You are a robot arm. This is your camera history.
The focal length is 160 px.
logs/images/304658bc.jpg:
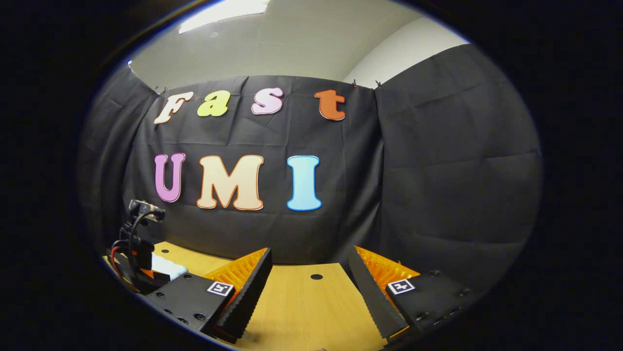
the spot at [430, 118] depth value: 573mm
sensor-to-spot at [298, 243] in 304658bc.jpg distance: 714mm
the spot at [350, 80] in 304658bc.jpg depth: 1947mm
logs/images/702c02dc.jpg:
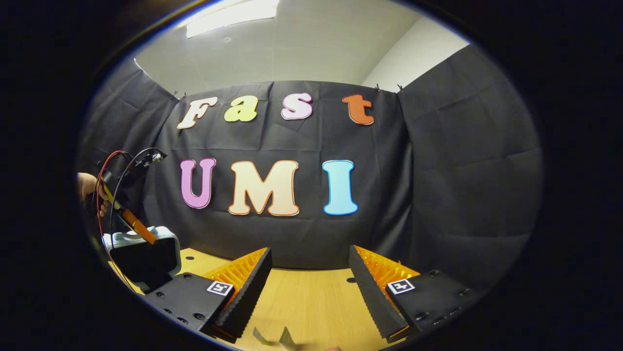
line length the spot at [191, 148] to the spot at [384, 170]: 1179mm
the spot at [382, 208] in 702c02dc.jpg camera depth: 751mm
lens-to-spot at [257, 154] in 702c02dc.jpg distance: 778mm
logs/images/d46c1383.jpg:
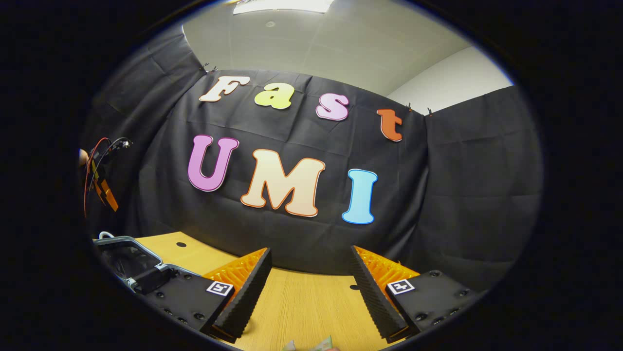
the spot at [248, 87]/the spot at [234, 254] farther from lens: The spot at [248, 87]
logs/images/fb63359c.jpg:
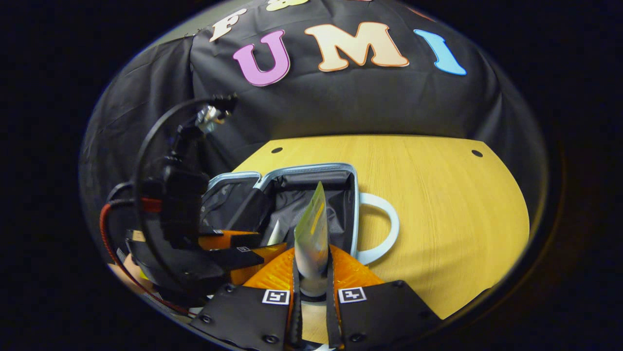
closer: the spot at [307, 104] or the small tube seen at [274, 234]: The small tube seen at [274, 234]
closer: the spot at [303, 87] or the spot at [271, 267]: The spot at [271, 267]
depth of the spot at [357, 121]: 592mm
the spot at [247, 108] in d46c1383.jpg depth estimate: 758mm
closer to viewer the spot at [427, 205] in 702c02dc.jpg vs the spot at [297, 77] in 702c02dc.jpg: The spot at [427, 205] in 702c02dc.jpg
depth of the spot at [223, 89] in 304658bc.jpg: 789mm
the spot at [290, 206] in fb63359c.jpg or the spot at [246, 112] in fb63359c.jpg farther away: The spot at [246, 112] in fb63359c.jpg
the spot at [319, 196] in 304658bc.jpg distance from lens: 765mm
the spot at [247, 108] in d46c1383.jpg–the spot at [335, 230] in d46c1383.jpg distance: 888mm
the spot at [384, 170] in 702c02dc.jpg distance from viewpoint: 787mm
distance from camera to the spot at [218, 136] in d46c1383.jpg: 685mm
